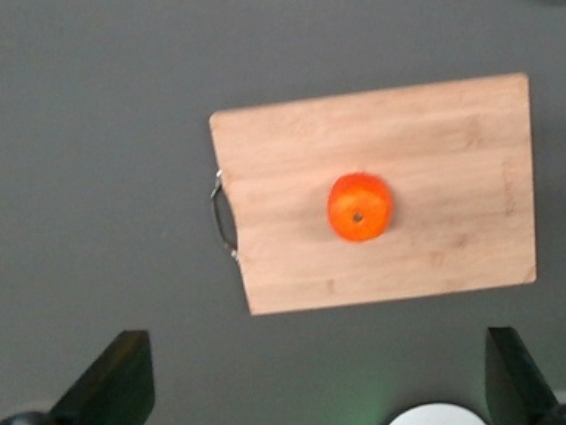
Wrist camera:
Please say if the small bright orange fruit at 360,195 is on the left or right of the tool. Right.
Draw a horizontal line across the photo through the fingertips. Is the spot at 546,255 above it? Yes.
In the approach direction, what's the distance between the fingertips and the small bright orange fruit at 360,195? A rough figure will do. 0.40 m.
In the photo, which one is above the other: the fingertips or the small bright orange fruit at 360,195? The small bright orange fruit at 360,195.
